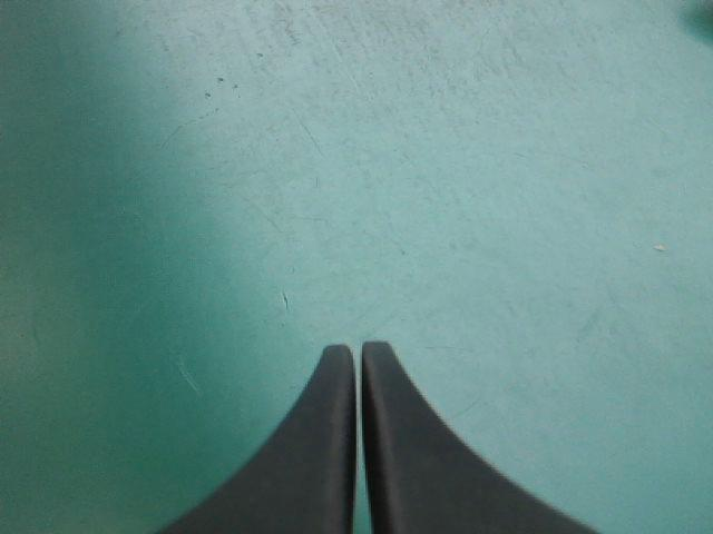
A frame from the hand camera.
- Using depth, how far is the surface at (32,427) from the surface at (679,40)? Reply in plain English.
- ~16.0 inches
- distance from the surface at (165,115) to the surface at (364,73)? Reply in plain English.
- Approximately 4.7 inches.
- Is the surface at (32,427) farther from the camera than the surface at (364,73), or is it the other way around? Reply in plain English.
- The surface at (364,73).
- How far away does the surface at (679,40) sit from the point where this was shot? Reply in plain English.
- That's 13.5 inches.
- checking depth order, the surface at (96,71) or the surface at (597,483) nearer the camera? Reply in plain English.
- The surface at (597,483).
